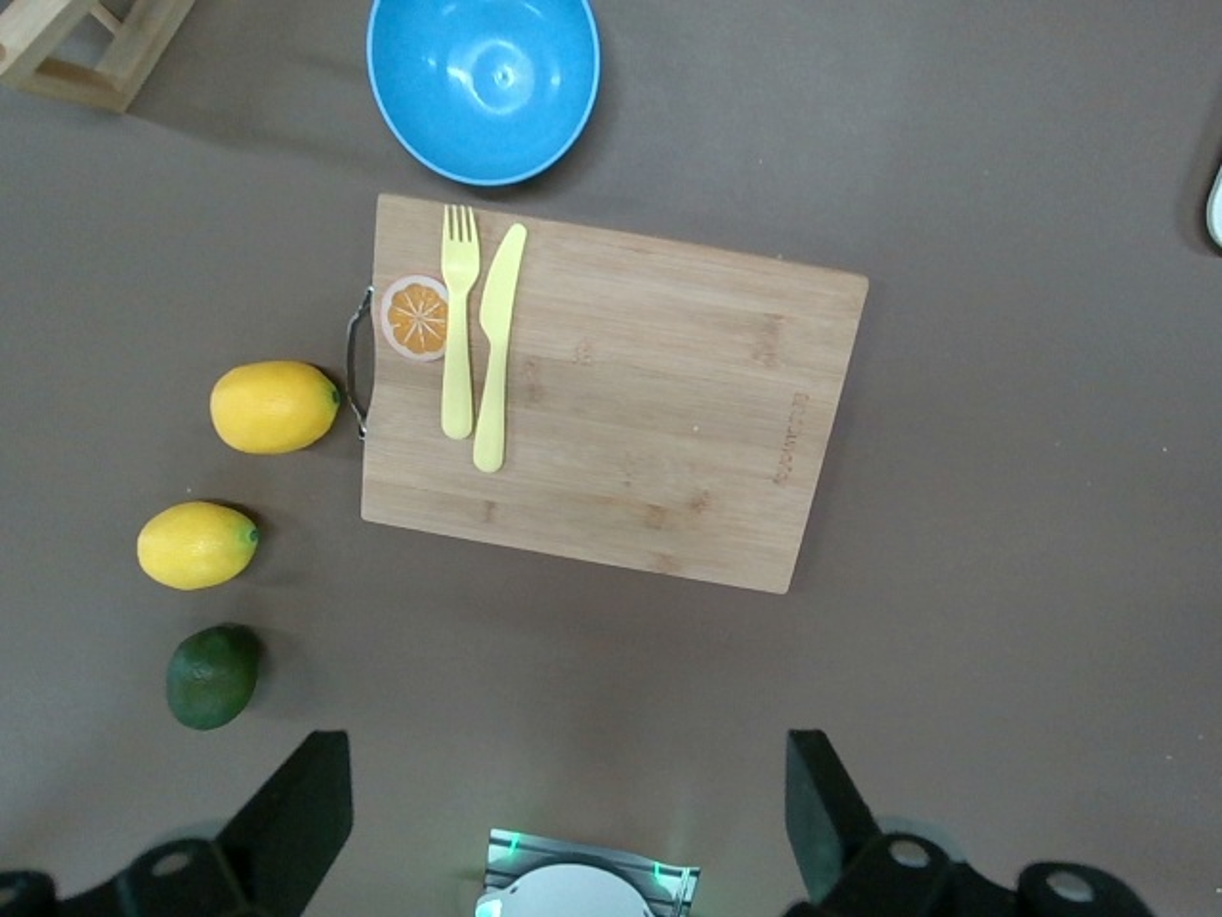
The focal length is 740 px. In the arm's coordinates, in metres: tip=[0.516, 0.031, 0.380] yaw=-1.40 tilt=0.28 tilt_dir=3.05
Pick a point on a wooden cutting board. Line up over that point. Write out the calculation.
Wooden cutting board: pixel (676, 371)
Spot straight below the gripper: (640, 369)
Offset right in the image ≈ 0.025 m
Offset up in the image ≈ -0.001 m
Image right, in the arm's axes = (cos(yaw), sin(yaw)) = (cos(-1.40), sin(-1.40)) = (0.170, -0.985)
Image up, in the arm's axes = (-sin(yaw), cos(yaw)) = (0.985, 0.170)
Move = offset right × image right + offset up × image up = 0.025 × (0.170, -0.985) + (-0.001) × (0.985, 0.170) = (0.003, -0.025) m
New position = tip + move = (0.516, 0.031) + (0.003, -0.025) = (0.519, 0.006) m
Length of the move = √(0.003² + (-0.025)²) = 0.025 m
Lined up before moving (within 0.02 m)? 0.025 ≥ 0.02, so no
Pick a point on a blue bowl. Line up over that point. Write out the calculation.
Blue bowl: pixel (485, 85)
Spot straight below the gripper: (640, 369)
Offset right in the image ≈ -0.097 m
Offset up in the image ≈ 0.180 m
Image right, in the arm's axes = (cos(yaw), sin(yaw)) = (cos(-1.40), sin(-1.40)) = (0.170, -0.985)
Image up, in the arm's axes = (-sin(yaw), cos(yaw)) = (0.985, 0.170)
Move = offset right × image right + offset up × image up = -0.097 × (0.170, -0.985) + 0.180 × (0.985, 0.170) = (0.161, 0.126) m
New position = tip + move = (0.516, 0.031) + (0.161, 0.126) = (0.677, 0.157) m
Length of the move = √(0.161² + 0.126²) = 0.204 m
Lined up before moving (within 0.02 m)? 0.204 ≥ 0.02, so no
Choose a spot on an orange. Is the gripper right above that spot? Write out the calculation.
Orange: pixel (413, 300)
Spot straight below the gripper: (640, 369)
Offset right in the image ≈ -0.153 m
Offset up in the image ≈ 0.049 m
Image right, in the arm's axes = (cos(yaw), sin(yaw)) = (cos(-1.40), sin(-1.40)) = (0.170, -0.985)
Image up, in the arm's axes = (-sin(yaw), cos(yaw)) = (0.985, 0.170)
Move = offset right × image right + offset up × image up = -0.153 × (0.170, -0.985) + 0.049 × (0.985, 0.170) = (0.022, 0.159) m
New position = tip + move = (0.516, 0.031) + (0.022, 0.159) = (0.538, 0.190) m
Length of the move = √(0.022² + 0.159²) = 0.161 m
Lined up (within 0.02 m)? 0.161 ≥ 0.02, so no
